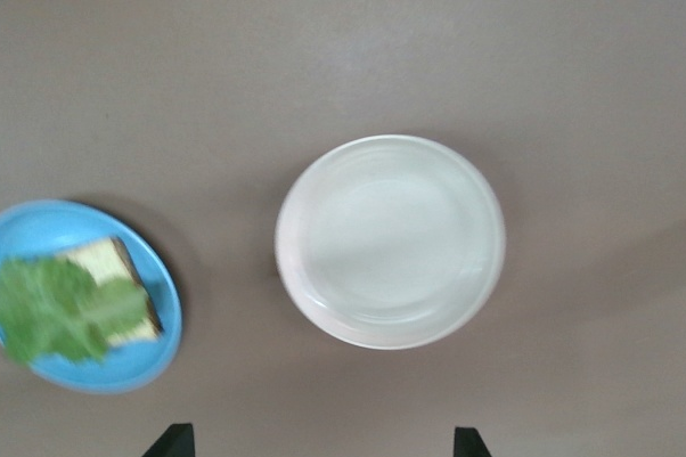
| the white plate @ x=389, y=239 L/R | Right. |
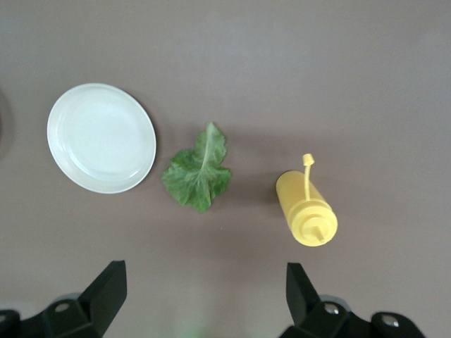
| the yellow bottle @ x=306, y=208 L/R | Right. |
